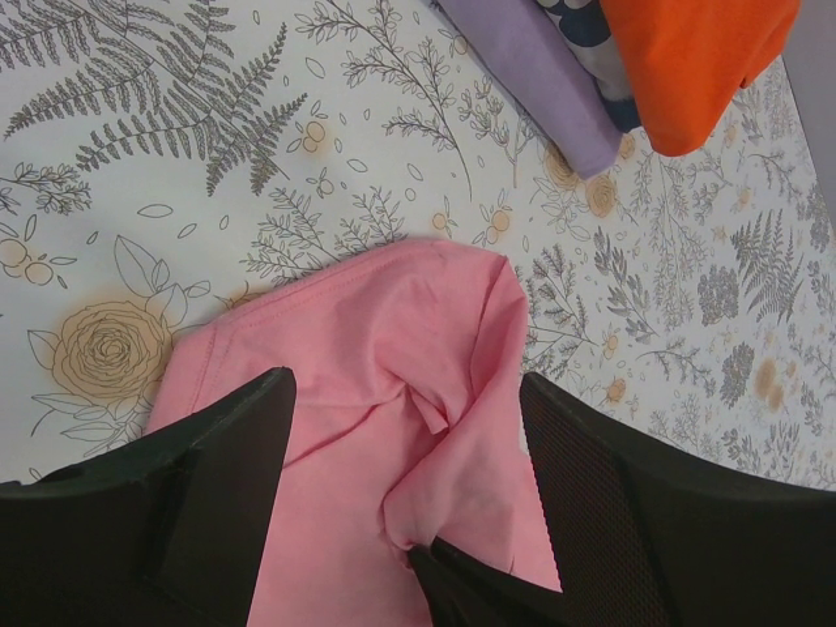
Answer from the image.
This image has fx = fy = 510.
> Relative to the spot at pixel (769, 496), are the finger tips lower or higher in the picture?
Higher
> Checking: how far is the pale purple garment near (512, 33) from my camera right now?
247 millimeters
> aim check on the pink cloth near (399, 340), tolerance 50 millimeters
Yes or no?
No
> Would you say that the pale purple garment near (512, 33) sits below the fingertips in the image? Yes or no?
No
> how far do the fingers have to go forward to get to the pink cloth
69 millimeters
